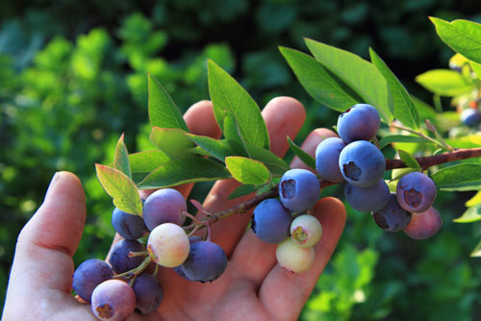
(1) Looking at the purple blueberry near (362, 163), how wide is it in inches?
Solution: 0.6 in or so.
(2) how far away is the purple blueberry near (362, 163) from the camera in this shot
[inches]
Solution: The purple blueberry near (362, 163) sits about 9.2 in away.
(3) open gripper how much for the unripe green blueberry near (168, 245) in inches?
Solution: 0.5 in, roughly.
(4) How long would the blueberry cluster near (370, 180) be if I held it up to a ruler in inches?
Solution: Roughly 2.0 in.
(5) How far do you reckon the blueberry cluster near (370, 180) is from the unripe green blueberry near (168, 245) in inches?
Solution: About 2.8 in, straight-line.
